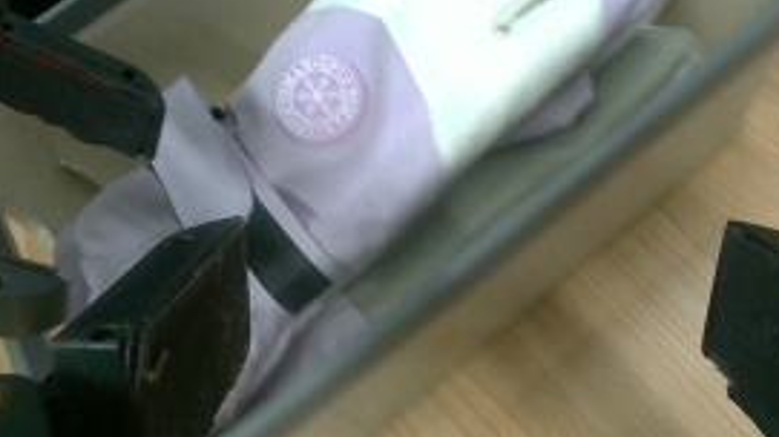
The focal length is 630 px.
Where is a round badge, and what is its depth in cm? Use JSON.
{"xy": [320, 90], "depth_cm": 20.2}
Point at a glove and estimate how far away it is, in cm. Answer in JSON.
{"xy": [461, 21], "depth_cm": 19.9}
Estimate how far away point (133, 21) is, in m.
0.256
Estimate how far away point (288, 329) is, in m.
0.193
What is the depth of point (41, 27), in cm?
14.6
